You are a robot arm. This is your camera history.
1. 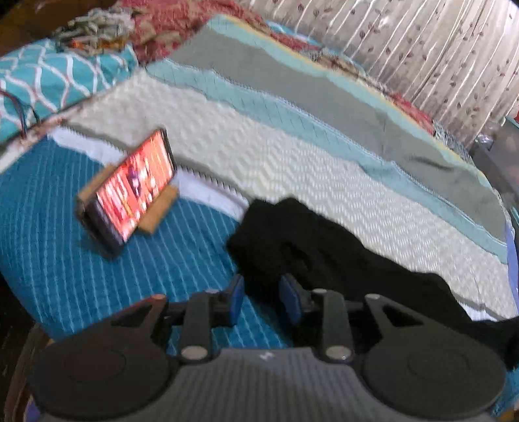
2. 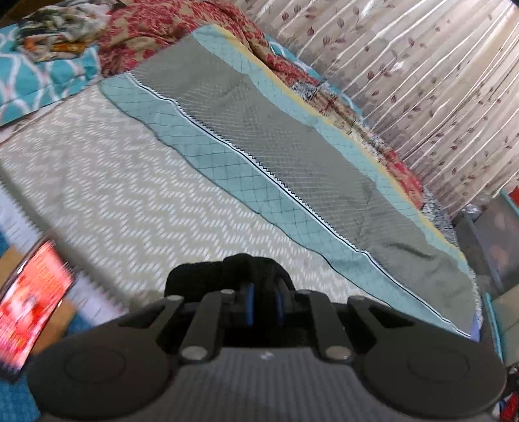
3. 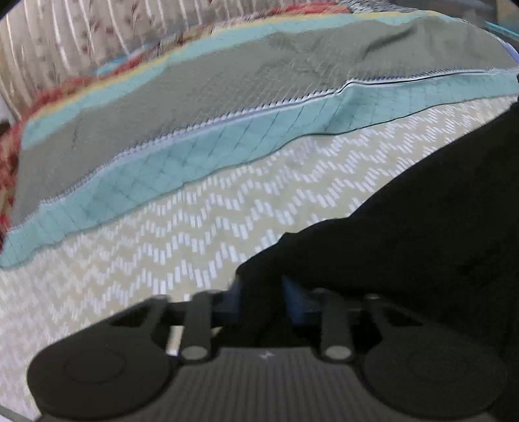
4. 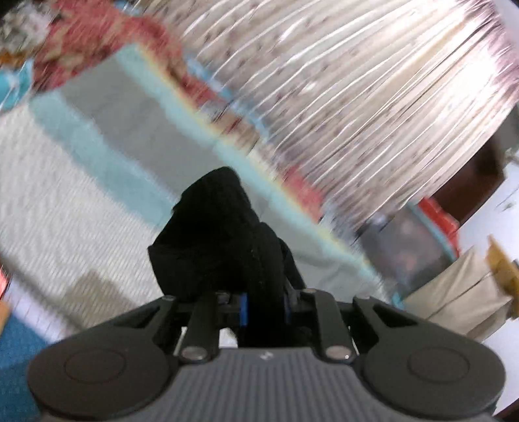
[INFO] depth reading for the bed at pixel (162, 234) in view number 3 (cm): 22.7
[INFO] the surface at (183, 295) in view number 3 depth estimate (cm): 17.1
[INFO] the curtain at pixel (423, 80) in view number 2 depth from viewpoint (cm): 85.0
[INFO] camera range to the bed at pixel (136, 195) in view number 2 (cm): 32.7
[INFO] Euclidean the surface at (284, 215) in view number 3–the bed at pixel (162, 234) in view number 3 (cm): 12.1
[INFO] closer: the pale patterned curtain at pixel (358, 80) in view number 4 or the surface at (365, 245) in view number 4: pale patterned curtain at pixel (358, 80) in view number 4
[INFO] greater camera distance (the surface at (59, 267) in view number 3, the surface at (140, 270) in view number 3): surface at (59, 267) in view number 3
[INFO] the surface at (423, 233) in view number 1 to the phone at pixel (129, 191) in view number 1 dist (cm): 55.6
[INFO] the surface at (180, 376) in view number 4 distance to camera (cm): 4.8
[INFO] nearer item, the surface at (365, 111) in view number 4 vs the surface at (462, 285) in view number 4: surface at (462, 285) in view number 4
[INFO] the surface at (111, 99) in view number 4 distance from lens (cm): 49.1
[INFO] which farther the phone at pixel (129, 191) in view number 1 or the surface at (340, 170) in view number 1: surface at (340, 170) in view number 1
